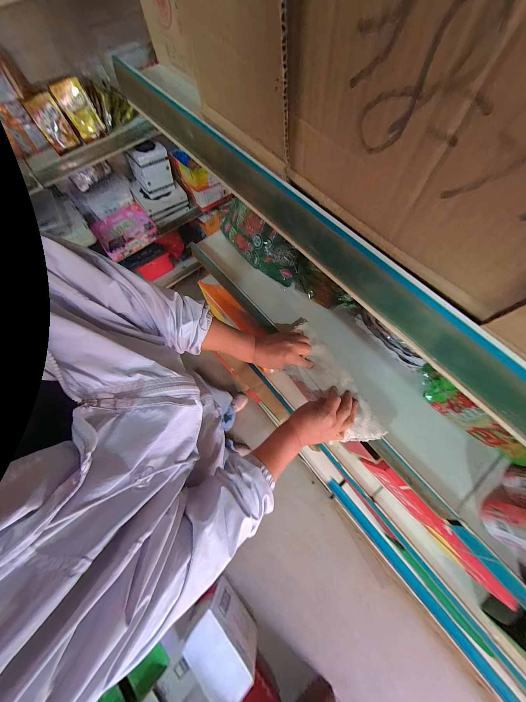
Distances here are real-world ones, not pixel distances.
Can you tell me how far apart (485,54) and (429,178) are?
0.05 meters

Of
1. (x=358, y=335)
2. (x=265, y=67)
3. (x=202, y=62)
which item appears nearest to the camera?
(x=265, y=67)

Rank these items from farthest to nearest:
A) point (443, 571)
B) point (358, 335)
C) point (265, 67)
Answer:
point (443, 571) > point (358, 335) > point (265, 67)

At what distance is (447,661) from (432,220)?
1.53 metres

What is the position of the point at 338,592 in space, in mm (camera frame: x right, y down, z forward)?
(341, 1090, 1010)

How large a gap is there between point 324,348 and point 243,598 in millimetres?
1237

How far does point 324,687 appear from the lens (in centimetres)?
88.9

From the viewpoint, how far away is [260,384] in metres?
1.10

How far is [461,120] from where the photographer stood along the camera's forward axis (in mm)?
117

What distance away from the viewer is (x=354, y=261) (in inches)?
8.59

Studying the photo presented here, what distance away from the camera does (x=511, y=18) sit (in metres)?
0.09

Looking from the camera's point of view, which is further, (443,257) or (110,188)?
(110,188)

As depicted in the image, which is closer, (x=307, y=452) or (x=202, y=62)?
(x=202, y=62)

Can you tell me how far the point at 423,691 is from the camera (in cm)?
84.5

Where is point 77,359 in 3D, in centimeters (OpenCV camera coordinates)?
(-18.1, 0.8, 21.9)

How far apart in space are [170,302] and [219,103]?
0.25 m

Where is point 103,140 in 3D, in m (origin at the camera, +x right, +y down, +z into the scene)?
(-0.637, -0.838, 0.893)

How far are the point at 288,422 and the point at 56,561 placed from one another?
0.34m

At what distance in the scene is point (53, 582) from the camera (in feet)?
0.46

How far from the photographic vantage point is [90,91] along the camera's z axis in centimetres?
89.4

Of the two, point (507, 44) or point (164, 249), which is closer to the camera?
point (507, 44)

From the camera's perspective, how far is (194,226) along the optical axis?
4.651 ft

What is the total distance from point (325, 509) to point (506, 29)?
4.577 feet
